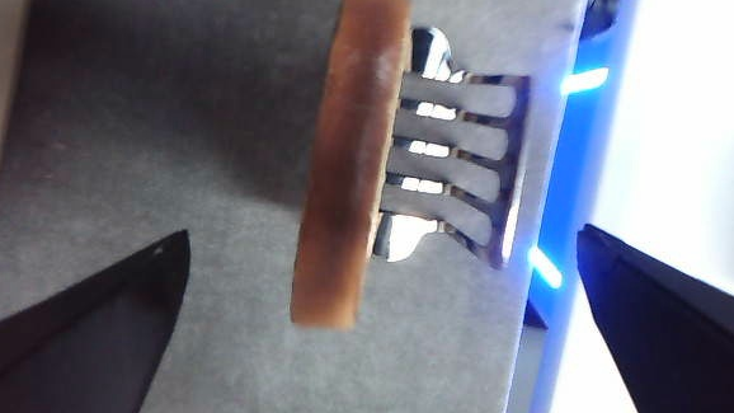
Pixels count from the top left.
<question>What's the remaining forward stroke to the rack near 457,156?</question>
<answer>Counting only the direction the gripper points, the rack near 457,156 is ahead of the jaw tips by 6.4 inches.</answer>
<question>how much to nudge the hand left or right for the rack near 457,156</question>
<answer>The TCP must translate sideways to align with the rack near 457,156, by 1.4 inches right.</answer>
